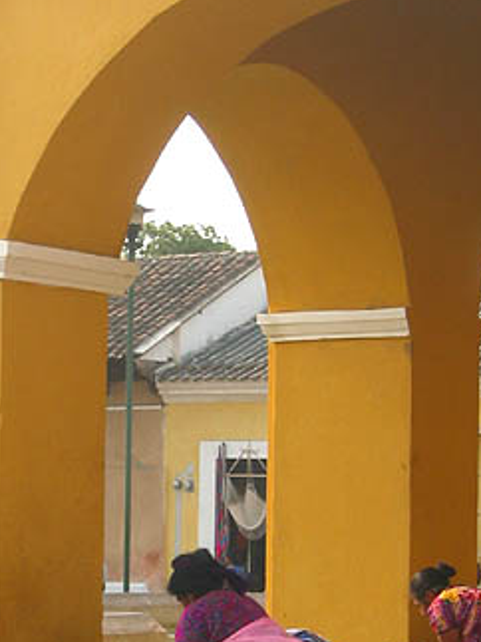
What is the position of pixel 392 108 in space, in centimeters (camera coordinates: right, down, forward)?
(75, -105, 952)

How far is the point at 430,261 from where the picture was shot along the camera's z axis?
983 cm

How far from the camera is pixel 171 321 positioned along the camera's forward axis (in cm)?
2662

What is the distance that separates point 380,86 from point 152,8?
2634 millimetres

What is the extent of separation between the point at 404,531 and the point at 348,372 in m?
0.85

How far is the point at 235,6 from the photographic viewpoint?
282 inches

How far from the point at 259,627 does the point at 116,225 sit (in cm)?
172

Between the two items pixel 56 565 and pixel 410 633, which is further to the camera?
pixel 410 633

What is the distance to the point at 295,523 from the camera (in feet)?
31.5

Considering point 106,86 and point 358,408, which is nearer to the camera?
point 106,86

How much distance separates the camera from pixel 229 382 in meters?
25.6

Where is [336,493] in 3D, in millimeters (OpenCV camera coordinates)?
(480, 862, 9503)

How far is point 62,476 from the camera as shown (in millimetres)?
7494

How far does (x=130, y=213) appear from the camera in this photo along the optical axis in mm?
7855

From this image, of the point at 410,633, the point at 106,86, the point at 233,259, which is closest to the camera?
the point at 106,86

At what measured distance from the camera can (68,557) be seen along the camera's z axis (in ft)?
24.6

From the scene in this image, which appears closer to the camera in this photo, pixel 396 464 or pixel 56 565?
pixel 56 565

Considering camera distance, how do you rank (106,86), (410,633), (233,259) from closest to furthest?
(106,86), (410,633), (233,259)

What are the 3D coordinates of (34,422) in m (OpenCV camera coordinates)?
(-0.79, 0.39, 7.37)

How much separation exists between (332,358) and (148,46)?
2853mm

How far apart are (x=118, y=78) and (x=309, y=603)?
134 inches

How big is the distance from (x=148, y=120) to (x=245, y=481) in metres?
18.6

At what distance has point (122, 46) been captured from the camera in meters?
7.09
